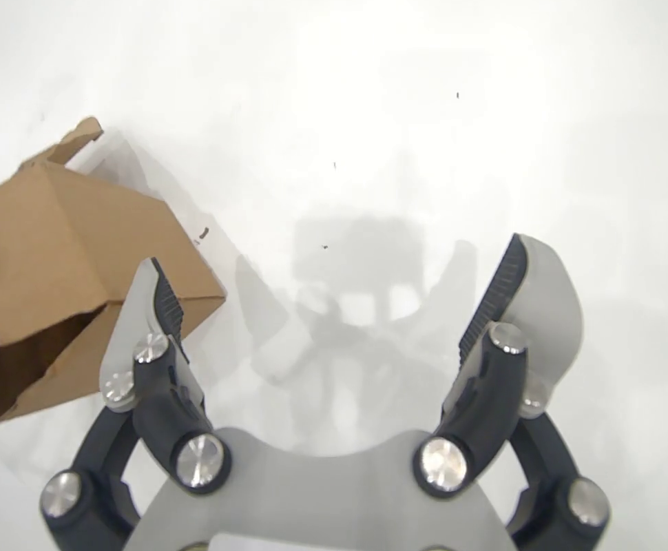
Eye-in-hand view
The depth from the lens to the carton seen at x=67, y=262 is 4.4 in.
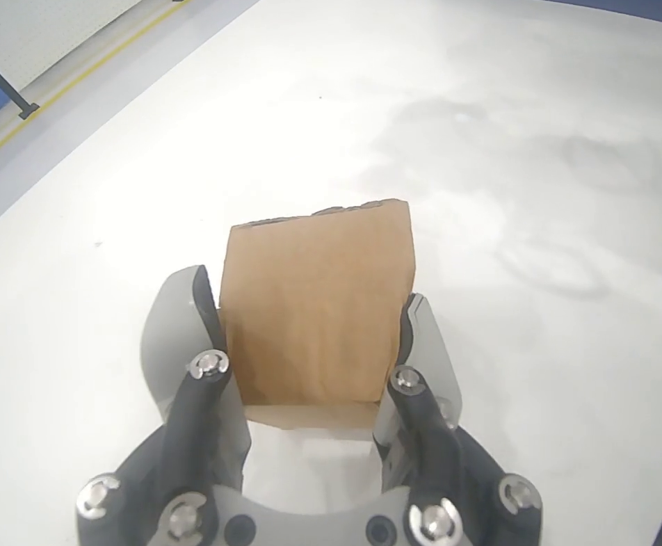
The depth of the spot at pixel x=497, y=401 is 6.5 in.
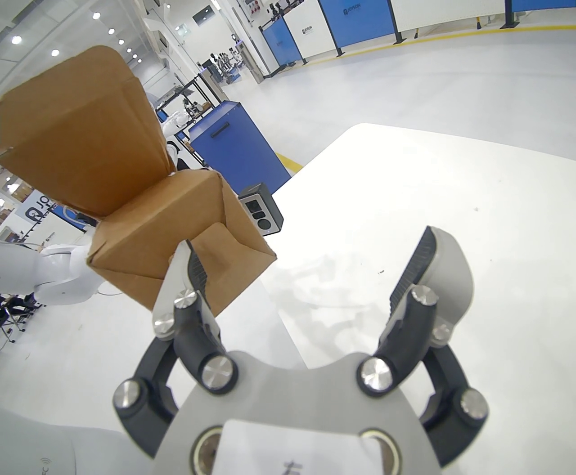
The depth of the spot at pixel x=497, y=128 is 52.1 in.
